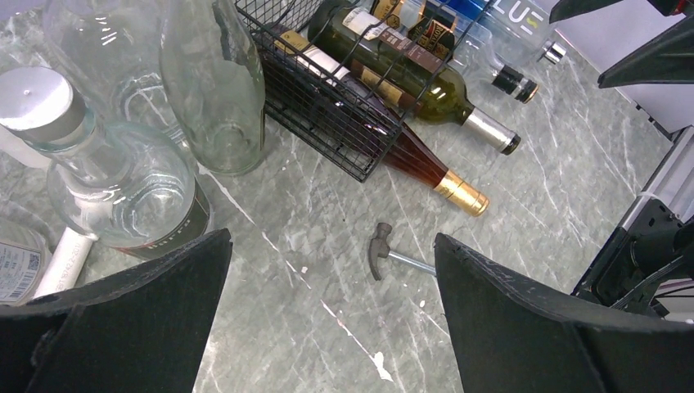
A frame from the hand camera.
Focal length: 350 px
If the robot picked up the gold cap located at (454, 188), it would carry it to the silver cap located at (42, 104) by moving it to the left in the frame.
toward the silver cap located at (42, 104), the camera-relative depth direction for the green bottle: closer
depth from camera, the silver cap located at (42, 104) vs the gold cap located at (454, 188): closer
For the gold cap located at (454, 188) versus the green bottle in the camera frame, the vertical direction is down.
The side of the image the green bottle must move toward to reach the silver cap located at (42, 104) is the left.
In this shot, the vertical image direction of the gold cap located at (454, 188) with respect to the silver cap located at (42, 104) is down.
